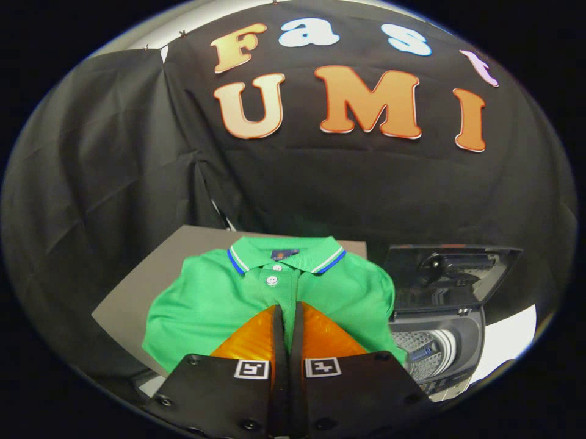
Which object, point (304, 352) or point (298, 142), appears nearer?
point (304, 352)

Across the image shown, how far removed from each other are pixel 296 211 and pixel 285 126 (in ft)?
1.40

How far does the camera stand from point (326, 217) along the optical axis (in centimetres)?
85.9

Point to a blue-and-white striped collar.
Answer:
(238, 258)

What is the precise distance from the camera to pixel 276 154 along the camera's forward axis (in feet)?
2.42

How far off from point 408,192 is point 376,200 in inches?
5.67

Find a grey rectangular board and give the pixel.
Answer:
(136, 292)

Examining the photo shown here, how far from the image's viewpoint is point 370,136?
1.958 ft

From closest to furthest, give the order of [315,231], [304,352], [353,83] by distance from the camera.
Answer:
[304,352] < [353,83] < [315,231]

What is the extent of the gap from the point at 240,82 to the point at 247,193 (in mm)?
592

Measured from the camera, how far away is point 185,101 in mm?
579

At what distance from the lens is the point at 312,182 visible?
774 mm

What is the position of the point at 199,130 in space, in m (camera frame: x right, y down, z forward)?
(-0.401, -0.447, 0.701)

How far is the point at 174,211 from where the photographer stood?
719mm

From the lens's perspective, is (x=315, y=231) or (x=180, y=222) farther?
(x=315, y=231)

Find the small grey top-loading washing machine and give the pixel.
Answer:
(466, 335)

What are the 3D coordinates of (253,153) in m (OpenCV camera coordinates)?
(-0.163, -0.314, 0.758)

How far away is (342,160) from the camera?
2.237 feet

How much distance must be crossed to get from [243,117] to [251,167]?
0.830ft

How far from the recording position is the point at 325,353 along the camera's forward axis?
7.4 centimetres
